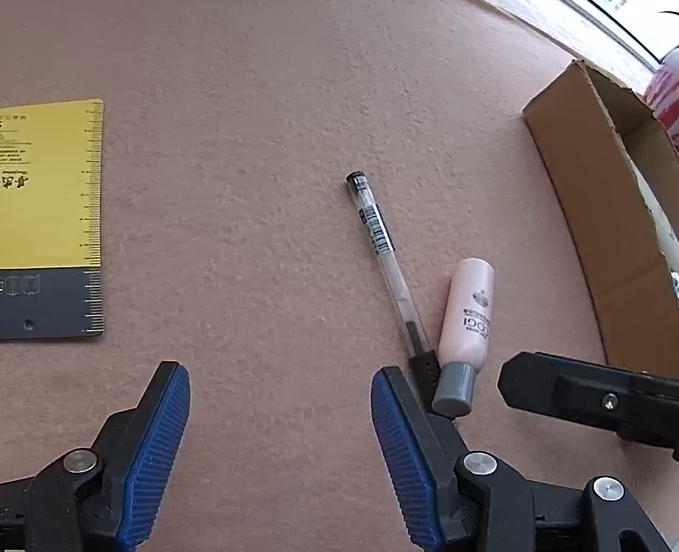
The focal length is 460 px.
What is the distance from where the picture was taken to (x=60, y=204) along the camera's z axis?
136mm

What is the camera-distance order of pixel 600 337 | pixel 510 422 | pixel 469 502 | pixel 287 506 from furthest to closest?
pixel 600 337, pixel 510 422, pixel 287 506, pixel 469 502

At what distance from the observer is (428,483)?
78 millimetres

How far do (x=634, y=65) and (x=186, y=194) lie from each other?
930 millimetres

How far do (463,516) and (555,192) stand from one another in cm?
27.8

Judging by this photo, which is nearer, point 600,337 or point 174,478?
point 174,478

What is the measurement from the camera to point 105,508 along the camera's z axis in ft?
0.210

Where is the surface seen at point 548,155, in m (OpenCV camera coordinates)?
(0.152, -0.084, 0.295)

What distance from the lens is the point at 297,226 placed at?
7.15 inches

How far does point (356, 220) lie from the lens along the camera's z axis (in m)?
0.197

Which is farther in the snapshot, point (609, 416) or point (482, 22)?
point (482, 22)

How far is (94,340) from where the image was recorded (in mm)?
130

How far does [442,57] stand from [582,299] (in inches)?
7.42

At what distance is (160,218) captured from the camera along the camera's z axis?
155 mm

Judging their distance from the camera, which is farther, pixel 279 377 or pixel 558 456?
pixel 558 456

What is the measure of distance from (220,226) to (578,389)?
13.8 cm

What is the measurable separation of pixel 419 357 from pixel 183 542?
0.373 feet

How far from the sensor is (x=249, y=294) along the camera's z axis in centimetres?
16.2

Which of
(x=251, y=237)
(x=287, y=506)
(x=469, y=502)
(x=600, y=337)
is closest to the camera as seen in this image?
(x=469, y=502)

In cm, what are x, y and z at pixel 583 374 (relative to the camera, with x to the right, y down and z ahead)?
(7.9, 3.2, 12.9)

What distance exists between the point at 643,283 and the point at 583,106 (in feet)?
0.399

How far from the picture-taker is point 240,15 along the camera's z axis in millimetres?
213

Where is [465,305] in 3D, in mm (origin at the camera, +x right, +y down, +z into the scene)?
(52, 12, 183)
